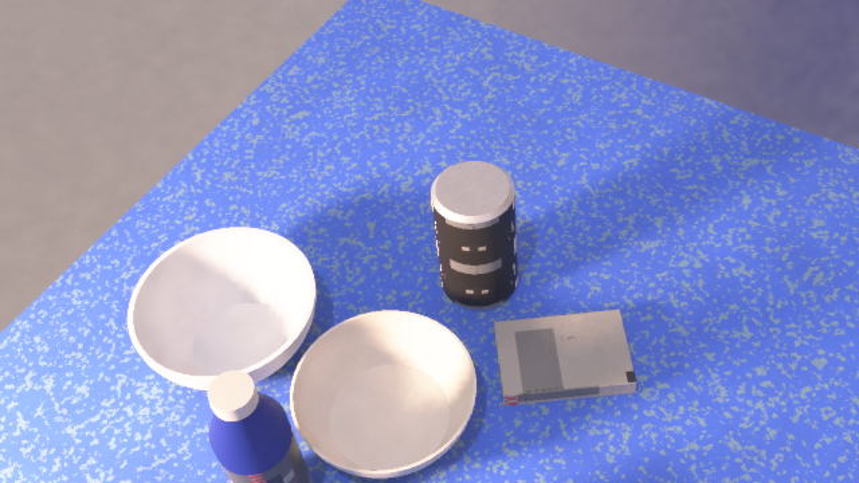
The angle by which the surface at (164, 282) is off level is 69°.
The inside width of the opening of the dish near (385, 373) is 13.8cm.
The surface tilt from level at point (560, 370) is 0°.
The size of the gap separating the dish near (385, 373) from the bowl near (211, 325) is 0.8cm.
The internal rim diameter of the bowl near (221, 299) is 14.5cm.
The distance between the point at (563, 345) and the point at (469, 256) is 10.5cm.
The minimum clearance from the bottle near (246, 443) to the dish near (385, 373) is 0.7cm.
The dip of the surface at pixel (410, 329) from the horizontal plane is 68°.
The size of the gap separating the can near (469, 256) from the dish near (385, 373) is 4.6cm.
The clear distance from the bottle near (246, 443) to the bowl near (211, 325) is 5.2cm.
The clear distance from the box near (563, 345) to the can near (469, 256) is 2.2cm.
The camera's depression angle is 50°.
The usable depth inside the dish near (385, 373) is 4.3cm.
